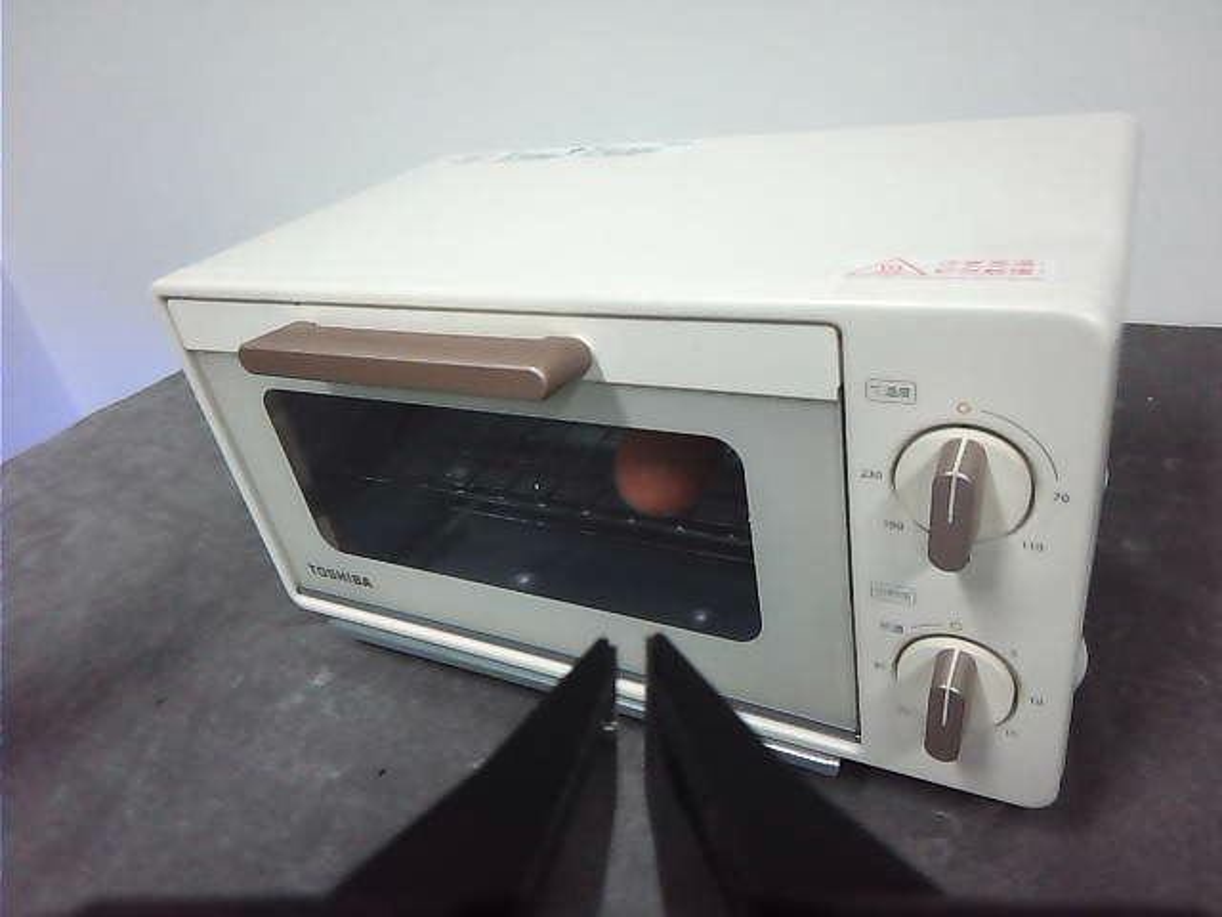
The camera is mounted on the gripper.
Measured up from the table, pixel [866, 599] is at 10 cm.
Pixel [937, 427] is 17 cm above the table.
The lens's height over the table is 29 cm.
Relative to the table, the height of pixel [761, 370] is 18 cm.
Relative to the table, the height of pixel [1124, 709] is 0 cm.
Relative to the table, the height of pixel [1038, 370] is 19 cm.
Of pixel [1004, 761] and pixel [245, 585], pixel [1004, 761] is higher.
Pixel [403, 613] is 4 cm above the table.
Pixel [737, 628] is 7 cm above the table.
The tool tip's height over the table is 20 cm.
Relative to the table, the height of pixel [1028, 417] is 17 cm.
